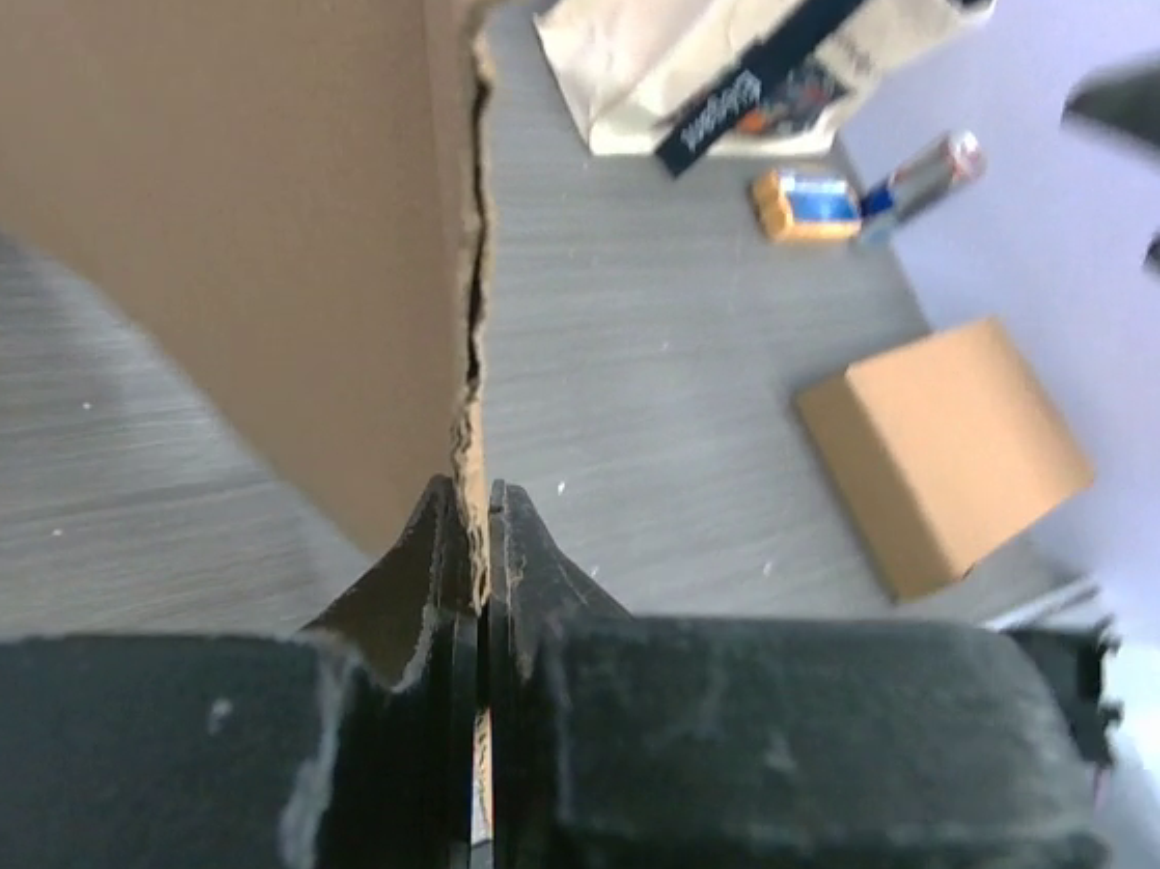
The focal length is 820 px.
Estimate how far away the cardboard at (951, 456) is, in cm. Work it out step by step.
True span ≈ 17.9 cm
Edge pixels: (895, 351), (999, 544)
Span in pixels = √((999 − 895)² + (544 − 351)²) = 219 px
Distance = focal length × true span ÷ span in pixels = 820 × 17.9 ÷ 219 = 67.0 cm
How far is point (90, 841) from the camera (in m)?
0.029
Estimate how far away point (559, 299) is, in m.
0.640
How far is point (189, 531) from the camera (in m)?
0.452
